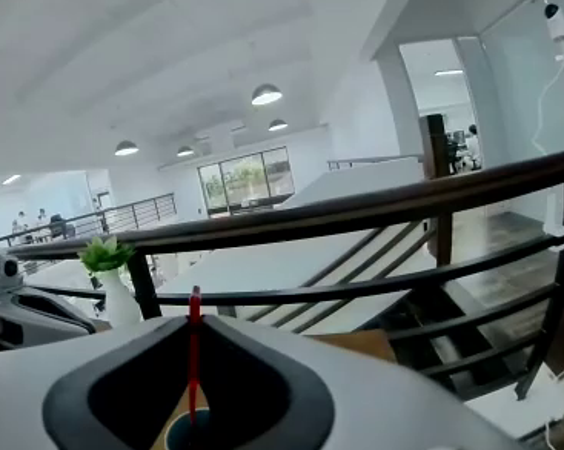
Which is closer to where the photo was taken from, the spot at pixel (351, 240) or the spot at pixel (269, 16)?
the spot at pixel (351, 240)
From where this photo was taken, how far away is the spot at pixel (401, 97)? (Unit: cm)
274 centimeters
Which object has the greater depth, the spot at pixel (146, 2) or the spot at pixel (271, 214)?
the spot at pixel (146, 2)
Which is further into the scene, the spot at pixel (74, 165) or the spot at pixel (145, 246)?
the spot at pixel (74, 165)
How far from the spot at pixel (74, 165) is the spot at pixel (401, 97)? (Unit: cm)
651 centimeters
What is the true 3D distance from the spot at pixel (146, 2) to the spot at pixel (269, 16)? (Unit: cm)
199 centimeters
